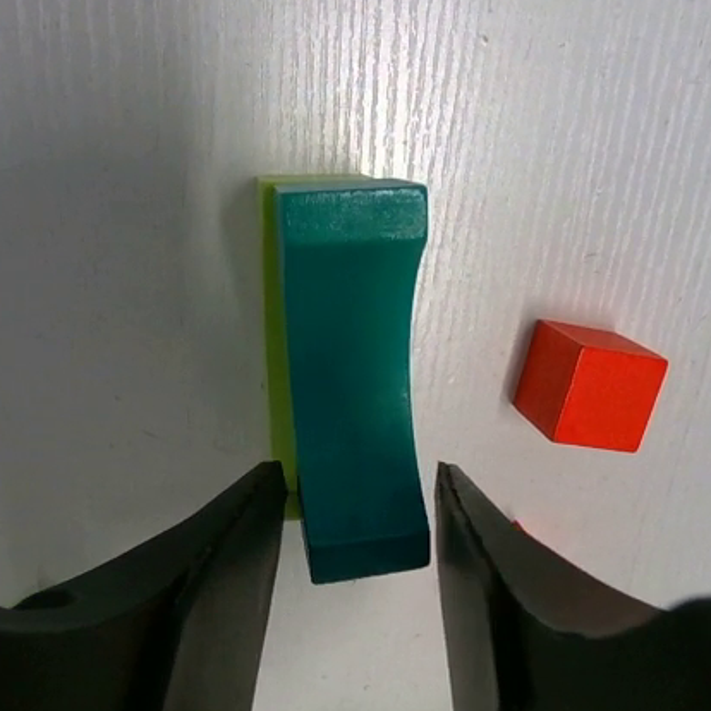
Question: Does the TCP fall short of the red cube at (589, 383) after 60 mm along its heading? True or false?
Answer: False.

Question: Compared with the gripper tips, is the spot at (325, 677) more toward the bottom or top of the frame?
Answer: The spot at (325, 677) is nearer the bottom of the frame than the gripper tips.

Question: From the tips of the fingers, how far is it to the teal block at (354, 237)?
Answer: The teal block at (354, 237) is 6 cm away.

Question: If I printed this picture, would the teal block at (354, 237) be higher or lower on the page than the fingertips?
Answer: In the picture, the teal block at (354, 237) appears higher than the fingertips.

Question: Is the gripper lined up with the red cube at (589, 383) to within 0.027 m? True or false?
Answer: False.

